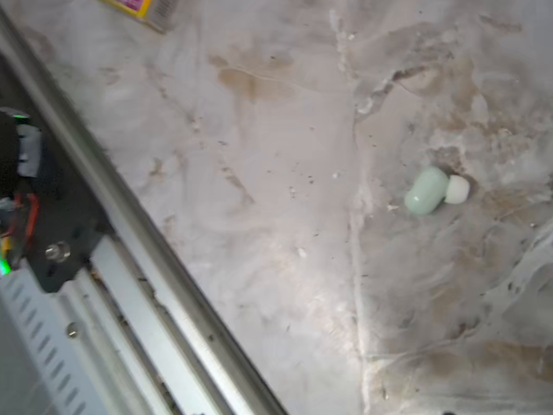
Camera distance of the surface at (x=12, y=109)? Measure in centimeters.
29.8
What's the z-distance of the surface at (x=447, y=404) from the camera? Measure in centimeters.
14.9
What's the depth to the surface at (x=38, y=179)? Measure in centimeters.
28.2
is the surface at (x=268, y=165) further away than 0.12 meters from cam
Yes
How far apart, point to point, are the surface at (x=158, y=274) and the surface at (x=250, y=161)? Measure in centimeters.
9.1
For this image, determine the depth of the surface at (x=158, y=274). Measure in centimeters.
23.7
